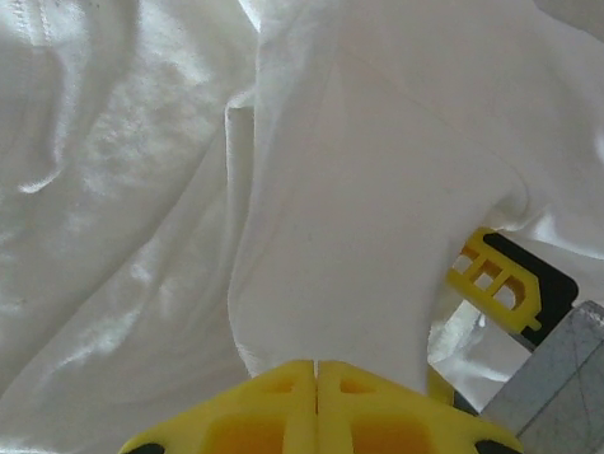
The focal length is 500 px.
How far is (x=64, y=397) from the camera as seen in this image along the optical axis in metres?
0.210

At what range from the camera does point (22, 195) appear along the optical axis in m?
0.184

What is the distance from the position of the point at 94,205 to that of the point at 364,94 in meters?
0.131

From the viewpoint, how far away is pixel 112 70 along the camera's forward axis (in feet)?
0.606

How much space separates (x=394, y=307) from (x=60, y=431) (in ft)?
0.488

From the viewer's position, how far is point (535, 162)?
10.75 inches

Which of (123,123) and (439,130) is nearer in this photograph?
(123,123)

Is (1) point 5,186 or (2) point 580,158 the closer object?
(1) point 5,186

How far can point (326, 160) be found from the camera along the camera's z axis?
9.12 inches

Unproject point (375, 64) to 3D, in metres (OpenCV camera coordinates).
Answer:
(0.035, -0.076, 0.229)

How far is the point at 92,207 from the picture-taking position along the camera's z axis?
194 millimetres

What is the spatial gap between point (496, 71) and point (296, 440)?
23.4 centimetres

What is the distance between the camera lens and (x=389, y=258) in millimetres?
225

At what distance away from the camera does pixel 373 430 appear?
73 mm

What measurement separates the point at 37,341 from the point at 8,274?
30 millimetres

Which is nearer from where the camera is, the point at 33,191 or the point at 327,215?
the point at 33,191

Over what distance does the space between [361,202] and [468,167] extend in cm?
6.8

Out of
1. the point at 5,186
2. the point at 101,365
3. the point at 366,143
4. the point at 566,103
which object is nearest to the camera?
the point at 5,186

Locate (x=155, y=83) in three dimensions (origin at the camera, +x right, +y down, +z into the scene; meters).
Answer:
(-0.056, -0.056, 0.191)

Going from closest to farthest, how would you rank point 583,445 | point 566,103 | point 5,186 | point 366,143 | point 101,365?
point 583,445 < point 5,186 < point 101,365 < point 366,143 < point 566,103

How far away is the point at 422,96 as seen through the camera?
0.247 metres

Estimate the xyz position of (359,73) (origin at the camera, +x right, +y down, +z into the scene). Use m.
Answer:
(0.027, -0.073, 0.232)

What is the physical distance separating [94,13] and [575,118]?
0.812 feet
